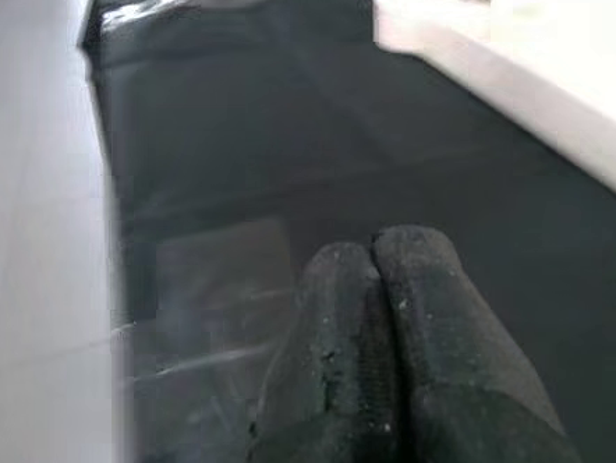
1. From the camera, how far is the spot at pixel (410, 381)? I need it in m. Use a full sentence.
The camera is separated from the spot at pixel (410, 381) by 0.065 m.
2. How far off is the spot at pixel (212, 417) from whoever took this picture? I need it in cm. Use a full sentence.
In camera coordinates, the spot at pixel (212, 417) has a depth of 18.2 cm.
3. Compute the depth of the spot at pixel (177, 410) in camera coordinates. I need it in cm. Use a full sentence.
The camera sees the spot at pixel (177, 410) at a depth of 18.6 cm.
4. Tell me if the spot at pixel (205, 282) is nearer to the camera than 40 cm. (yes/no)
yes
